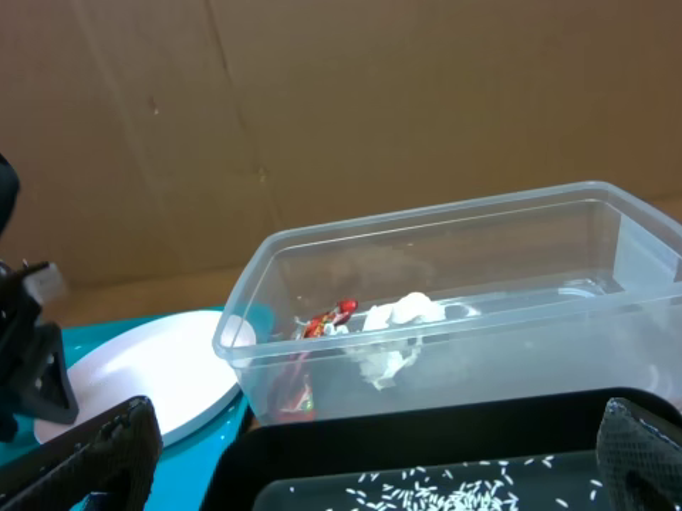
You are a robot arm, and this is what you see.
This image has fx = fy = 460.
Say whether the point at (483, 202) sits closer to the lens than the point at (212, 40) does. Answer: yep
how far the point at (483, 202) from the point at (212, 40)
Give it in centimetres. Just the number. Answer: 36.4
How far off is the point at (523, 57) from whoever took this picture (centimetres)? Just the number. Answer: 52.4
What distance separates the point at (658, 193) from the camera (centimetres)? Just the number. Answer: 58.7
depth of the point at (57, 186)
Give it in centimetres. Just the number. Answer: 63.4
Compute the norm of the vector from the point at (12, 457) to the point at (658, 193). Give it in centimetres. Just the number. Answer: 76.3
